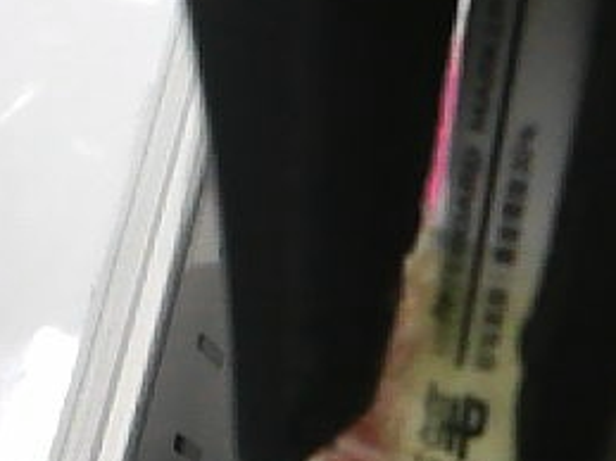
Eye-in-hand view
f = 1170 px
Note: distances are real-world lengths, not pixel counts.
How far is point (60,24) to point (376,300)?
Approx. 0.268 metres

Work out how far point (346,15) is from the camera's viewpoint.
Approx. 0.068 metres

Estimate depth: point (591,153).
Approx. 0.070 metres

